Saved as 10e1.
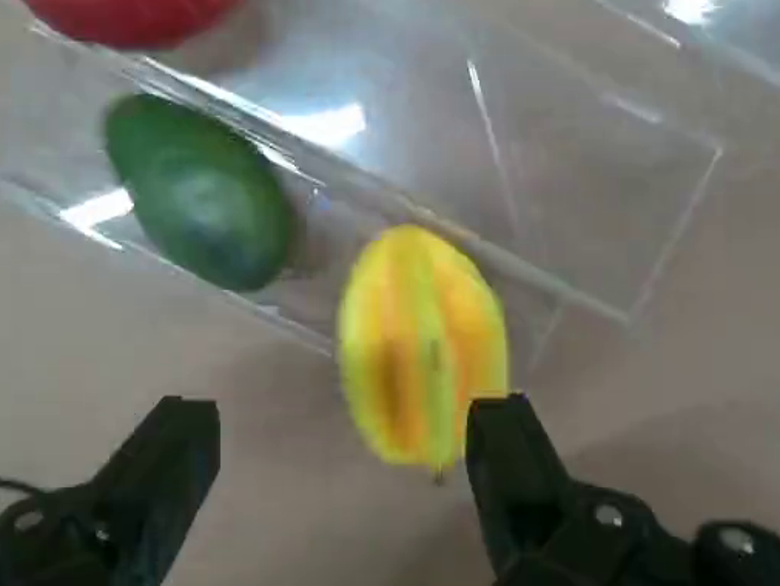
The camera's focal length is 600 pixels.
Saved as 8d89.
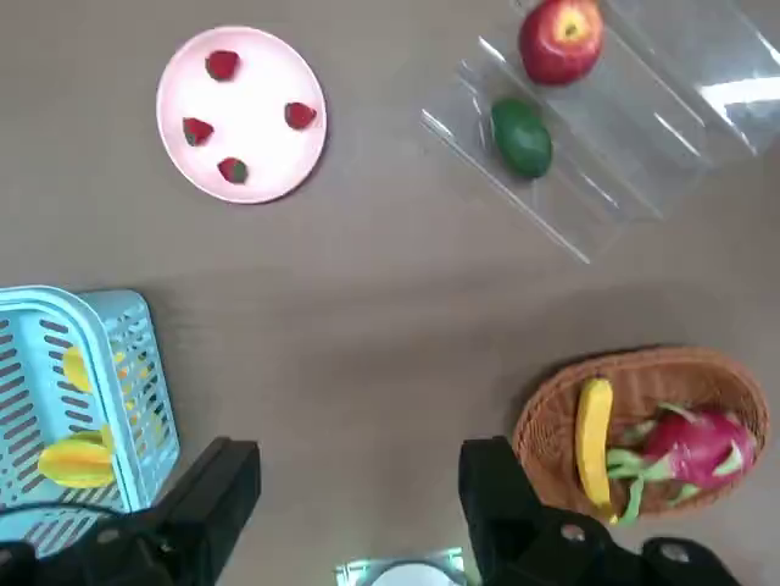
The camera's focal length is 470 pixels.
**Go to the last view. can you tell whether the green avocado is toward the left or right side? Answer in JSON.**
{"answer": "right"}

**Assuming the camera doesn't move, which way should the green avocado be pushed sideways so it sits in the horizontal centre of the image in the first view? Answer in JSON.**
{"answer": "right"}

